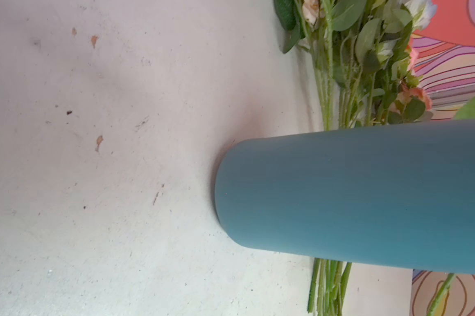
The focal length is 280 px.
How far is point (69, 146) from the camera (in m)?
0.17
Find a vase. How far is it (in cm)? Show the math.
Pixel: (417, 196)
Endpoints: (410, 124), (410, 267)
Apparent size = 267 − 124 = 143 px
Actual size ≈ 7.7 cm
Depth = focal length × actual size / apparent size = 280 × 7.7 / 143 = 15.1 cm
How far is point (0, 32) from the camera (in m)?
0.15
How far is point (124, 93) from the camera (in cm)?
19.8
